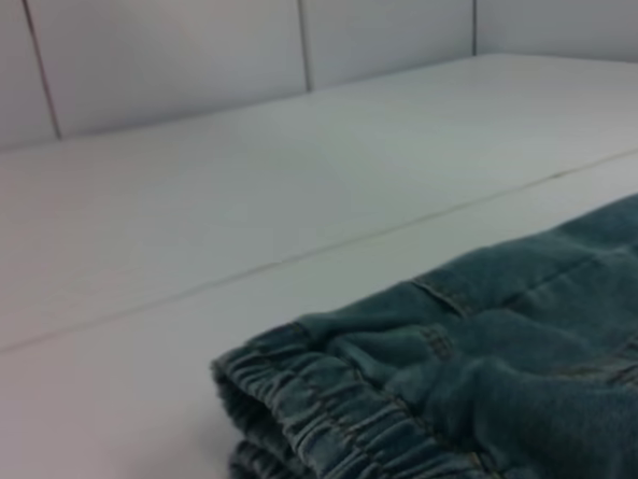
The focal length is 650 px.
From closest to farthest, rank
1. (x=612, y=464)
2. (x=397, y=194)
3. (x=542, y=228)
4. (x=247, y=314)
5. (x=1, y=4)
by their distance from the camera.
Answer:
(x=612, y=464), (x=247, y=314), (x=542, y=228), (x=397, y=194), (x=1, y=4)

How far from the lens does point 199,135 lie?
84.7cm

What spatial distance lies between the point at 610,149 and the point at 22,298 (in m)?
0.517

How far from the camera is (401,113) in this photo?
0.850 metres

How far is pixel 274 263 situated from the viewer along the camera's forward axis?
0.447 metres

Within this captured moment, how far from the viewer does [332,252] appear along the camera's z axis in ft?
1.497

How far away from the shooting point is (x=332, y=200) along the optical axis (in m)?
0.556

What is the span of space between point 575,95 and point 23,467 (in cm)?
78.0

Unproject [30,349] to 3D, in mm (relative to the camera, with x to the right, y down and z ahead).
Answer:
(-161, 61, 366)

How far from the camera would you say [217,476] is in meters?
0.259

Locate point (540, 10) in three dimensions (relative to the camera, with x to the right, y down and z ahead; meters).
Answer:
(0.380, -0.394, 1.150)

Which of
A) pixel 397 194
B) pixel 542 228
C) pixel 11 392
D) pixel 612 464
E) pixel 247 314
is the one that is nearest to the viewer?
pixel 612 464

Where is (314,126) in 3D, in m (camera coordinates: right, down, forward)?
(-0.005, -0.143, 0.831)

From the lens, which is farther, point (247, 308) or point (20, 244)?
point (20, 244)

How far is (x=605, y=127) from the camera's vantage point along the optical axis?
0.690 metres

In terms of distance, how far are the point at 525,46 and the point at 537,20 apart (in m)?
0.050

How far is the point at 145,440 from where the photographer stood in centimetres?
28.3

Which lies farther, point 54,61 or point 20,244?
point 54,61

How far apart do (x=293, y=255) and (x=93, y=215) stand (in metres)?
0.224

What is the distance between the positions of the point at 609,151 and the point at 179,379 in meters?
0.468

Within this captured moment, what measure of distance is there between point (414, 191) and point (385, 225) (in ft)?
0.268

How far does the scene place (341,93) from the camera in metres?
1.032

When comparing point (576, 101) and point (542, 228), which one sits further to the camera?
point (576, 101)
